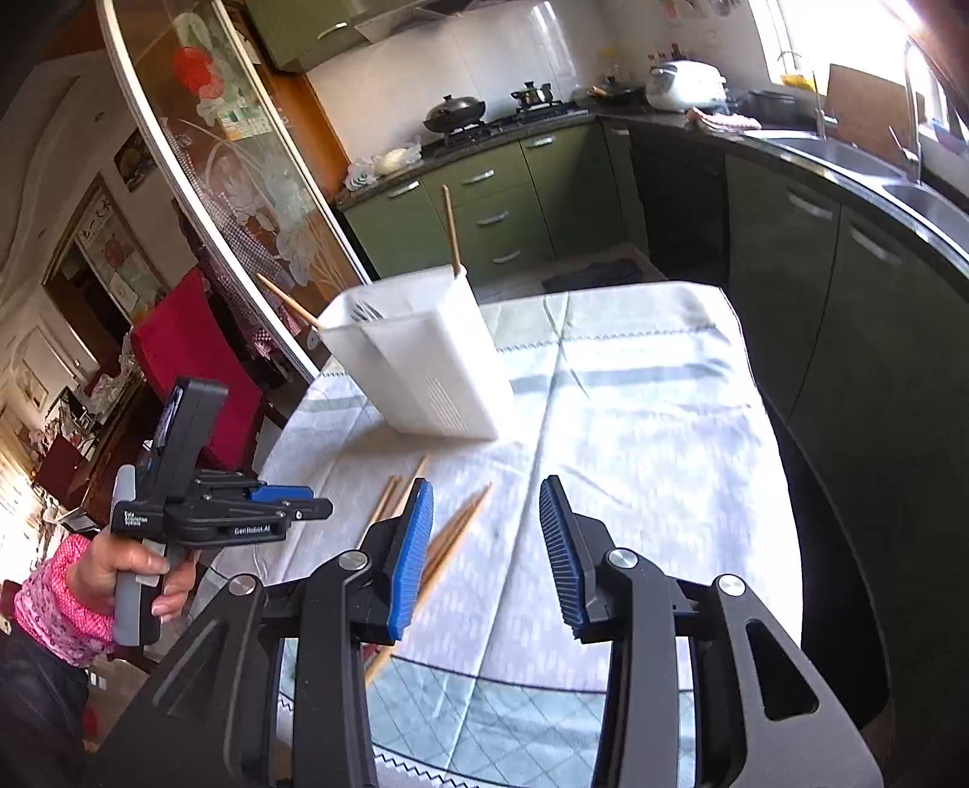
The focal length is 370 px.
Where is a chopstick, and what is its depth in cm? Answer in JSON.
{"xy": [455, 267], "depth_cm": 27.1}
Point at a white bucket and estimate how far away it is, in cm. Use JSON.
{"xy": [429, 368], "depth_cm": 29.7}
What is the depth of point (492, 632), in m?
0.238
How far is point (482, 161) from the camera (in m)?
1.418
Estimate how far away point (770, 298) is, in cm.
74.7
